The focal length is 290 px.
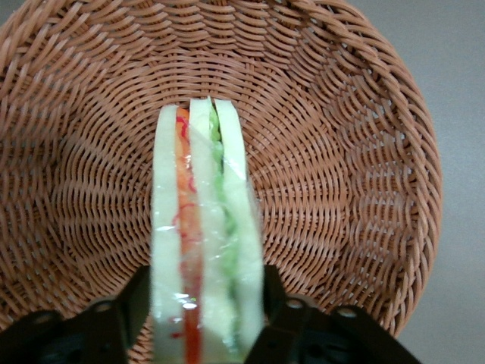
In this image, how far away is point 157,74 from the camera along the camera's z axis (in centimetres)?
19.8

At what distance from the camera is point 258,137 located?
205mm

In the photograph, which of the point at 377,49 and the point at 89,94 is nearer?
the point at 377,49

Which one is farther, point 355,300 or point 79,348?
point 355,300

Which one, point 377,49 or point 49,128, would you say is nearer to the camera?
point 377,49

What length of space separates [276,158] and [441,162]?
0.424ft

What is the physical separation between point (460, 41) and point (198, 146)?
20.5cm

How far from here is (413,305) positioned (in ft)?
0.589

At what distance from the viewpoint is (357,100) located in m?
0.177

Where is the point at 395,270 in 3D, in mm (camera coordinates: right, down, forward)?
(95, 53, 183)

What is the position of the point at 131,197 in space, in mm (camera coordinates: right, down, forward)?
(-84, 9, 217)

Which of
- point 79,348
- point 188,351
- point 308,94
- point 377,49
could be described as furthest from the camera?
point 308,94

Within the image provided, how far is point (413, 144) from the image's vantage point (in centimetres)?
16.1

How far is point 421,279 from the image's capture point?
0.579 feet

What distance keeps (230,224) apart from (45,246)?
0.158 meters

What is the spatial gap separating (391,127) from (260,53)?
3.73 inches

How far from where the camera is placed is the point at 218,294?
0.134m

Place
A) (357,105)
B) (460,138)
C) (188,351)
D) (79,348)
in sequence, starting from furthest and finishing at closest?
1. (460,138)
2. (357,105)
3. (188,351)
4. (79,348)

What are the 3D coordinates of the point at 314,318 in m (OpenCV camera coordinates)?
(0.026, 0.049, 0.109)

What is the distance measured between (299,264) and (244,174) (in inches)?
3.89

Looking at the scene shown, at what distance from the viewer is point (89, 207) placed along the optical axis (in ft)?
0.705

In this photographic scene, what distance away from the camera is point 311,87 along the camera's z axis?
19.6 cm

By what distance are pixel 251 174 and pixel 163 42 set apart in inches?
4.16
